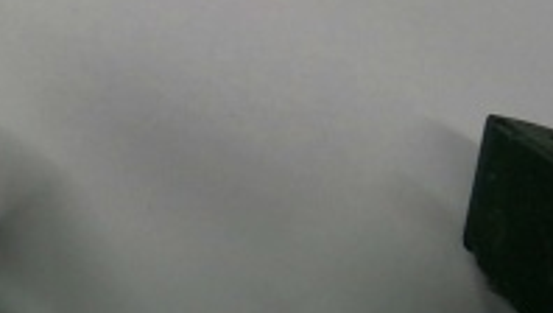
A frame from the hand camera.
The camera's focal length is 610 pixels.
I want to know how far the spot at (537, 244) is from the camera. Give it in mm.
82 mm
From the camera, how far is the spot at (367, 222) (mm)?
107 mm
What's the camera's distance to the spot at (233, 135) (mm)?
109 mm
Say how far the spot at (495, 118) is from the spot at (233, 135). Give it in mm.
42 mm
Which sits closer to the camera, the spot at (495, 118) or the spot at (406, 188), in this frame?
The spot at (495, 118)
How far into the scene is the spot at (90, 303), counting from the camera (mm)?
94 mm
